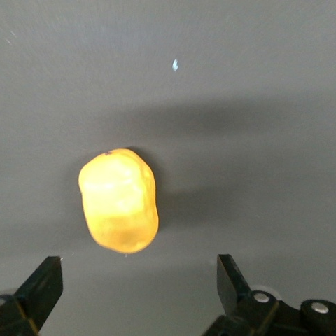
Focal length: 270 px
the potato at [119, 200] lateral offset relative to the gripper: left by 2.0cm
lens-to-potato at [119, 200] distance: 21.3cm
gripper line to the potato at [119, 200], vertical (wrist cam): up by 3.5cm
